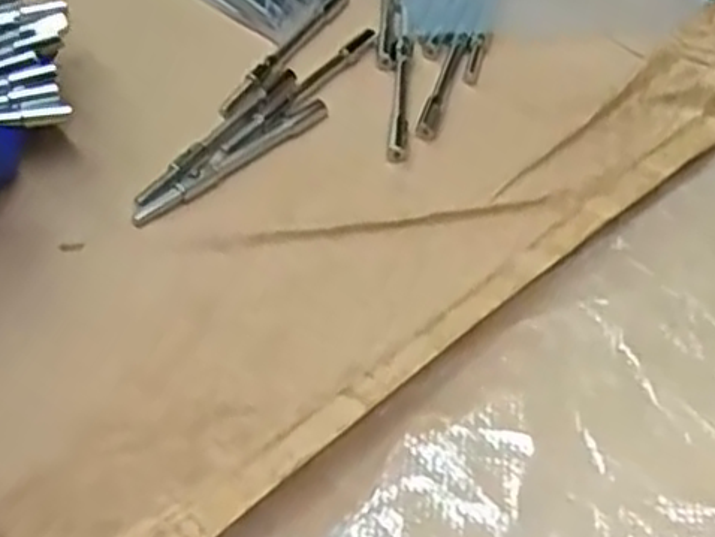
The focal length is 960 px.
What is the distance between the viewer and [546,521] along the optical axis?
0.34 m

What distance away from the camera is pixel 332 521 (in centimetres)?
33.9

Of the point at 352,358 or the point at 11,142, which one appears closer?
the point at 352,358

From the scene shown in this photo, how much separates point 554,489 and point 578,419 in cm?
3.1

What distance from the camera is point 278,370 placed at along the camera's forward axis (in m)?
0.39

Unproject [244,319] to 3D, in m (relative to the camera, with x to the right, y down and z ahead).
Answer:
(-0.048, 0.022, 0.408)

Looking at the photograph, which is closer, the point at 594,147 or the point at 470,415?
the point at 470,415

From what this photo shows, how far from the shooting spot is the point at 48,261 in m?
0.44

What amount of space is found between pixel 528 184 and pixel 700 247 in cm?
8.1

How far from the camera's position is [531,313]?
15.31 inches

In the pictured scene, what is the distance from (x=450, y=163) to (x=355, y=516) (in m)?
0.20

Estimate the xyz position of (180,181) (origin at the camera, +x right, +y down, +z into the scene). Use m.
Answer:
(-0.086, -0.042, 0.464)

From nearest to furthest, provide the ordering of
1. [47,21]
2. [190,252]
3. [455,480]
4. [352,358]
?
[455,480] < [352,358] < [190,252] < [47,21]

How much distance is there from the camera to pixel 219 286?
420 millimetres

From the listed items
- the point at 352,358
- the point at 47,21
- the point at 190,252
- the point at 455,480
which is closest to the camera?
the point at 455,480

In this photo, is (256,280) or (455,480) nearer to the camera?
(455,480)

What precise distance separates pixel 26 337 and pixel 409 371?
167 millimetres

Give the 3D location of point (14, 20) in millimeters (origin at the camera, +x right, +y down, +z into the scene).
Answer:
(-172, -124, 484)

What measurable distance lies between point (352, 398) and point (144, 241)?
0.487 ft

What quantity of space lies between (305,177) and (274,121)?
4.3 cm

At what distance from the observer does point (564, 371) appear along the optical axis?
37.3 cm

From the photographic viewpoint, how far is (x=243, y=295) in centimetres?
41.5

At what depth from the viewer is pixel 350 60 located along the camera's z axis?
514mm
